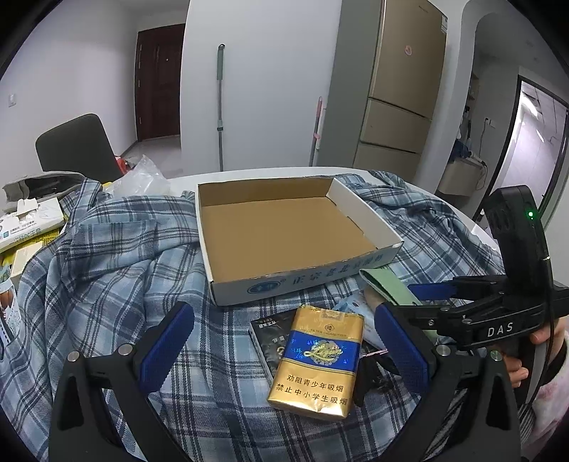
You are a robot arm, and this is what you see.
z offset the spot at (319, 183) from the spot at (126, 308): 22 cm
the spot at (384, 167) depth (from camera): 114 cm
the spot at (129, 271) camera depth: 19 cm
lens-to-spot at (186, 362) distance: 15 cm
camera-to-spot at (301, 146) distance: 143 cm
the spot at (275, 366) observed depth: 15 cm
